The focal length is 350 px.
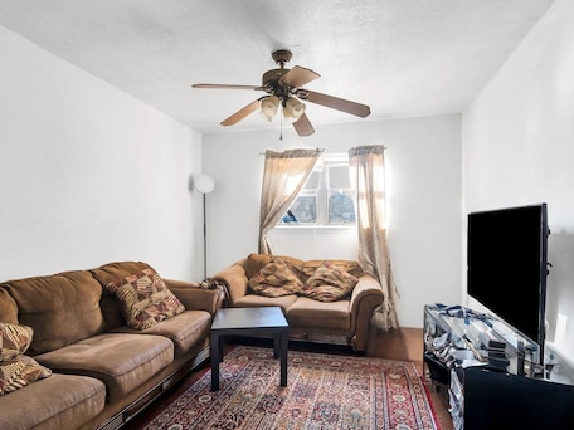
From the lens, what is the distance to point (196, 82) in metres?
3.17

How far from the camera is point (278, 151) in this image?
183 inches

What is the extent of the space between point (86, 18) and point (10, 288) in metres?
1.75

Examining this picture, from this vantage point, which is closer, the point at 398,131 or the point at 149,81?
the point at 149,81

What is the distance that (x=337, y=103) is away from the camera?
252 centimetres

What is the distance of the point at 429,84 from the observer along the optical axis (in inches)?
129

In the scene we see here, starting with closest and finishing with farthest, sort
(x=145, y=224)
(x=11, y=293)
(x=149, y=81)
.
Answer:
(x=11, y=293) → (x=149, y=81) → (x=145, y=224)

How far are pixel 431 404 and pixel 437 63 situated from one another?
8.47 feet

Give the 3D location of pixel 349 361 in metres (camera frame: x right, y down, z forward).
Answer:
(0.56, 1.34, 3.09)

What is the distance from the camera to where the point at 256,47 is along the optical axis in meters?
2.52

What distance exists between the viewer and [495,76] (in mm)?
3031

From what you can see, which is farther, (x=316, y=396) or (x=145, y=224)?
(x=145, y=224)

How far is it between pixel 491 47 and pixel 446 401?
2569 mm

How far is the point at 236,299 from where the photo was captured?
3630mm

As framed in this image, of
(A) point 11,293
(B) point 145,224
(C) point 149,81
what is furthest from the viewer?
(B) point 145,224

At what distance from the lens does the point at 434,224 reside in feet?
13.7

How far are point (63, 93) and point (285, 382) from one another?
2.85 m

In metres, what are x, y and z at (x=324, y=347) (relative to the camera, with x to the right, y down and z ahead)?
(0.37, 1.35, 3.44)

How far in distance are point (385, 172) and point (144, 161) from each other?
2.82 m

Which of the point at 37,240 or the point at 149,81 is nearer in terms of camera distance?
the point at 37,240

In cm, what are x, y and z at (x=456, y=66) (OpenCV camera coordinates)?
(138, -121, 287)

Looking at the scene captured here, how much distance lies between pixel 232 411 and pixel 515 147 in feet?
8.97

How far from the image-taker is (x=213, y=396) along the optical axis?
2.43m
